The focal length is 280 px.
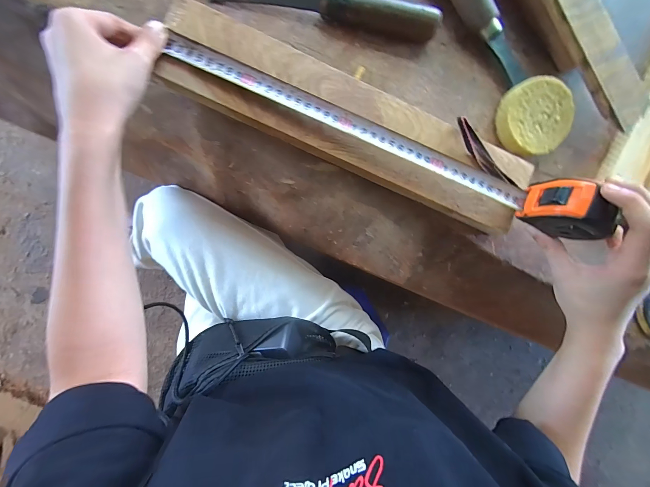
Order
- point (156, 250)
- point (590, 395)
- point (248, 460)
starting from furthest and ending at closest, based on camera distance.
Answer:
point (156, 250) → point (590, 395) → point (248, 460)

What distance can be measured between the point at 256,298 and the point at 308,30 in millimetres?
331

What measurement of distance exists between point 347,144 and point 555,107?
23.5cm

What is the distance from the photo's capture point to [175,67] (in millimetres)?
264

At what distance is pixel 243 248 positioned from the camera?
1.311ft

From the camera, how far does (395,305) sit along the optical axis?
1.03m

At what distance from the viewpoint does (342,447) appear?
0.21 m

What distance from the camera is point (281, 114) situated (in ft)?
0.90

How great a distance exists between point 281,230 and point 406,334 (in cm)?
77.3

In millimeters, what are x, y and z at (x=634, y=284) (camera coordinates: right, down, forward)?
(251, 34, 228)

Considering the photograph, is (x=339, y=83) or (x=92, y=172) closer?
(x=92, y=172)

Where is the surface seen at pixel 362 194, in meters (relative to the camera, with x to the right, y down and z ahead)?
(0.046, -0.059, 0.339)

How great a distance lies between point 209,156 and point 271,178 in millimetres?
78

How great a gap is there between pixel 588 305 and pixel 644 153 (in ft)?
0.72

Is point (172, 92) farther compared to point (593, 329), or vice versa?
point (172, 92)

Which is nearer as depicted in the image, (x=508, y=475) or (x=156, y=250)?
(x=508, y=475)

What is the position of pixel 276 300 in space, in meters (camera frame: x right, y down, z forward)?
(-0.070, 0.081, 0.401)

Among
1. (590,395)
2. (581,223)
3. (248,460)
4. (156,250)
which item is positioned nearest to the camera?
(248,460)

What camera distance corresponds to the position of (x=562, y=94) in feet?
1.00

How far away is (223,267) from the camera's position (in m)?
0.39

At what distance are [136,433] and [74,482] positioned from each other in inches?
1.81

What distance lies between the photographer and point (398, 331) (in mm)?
1033

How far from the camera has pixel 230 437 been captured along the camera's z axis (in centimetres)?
20.4
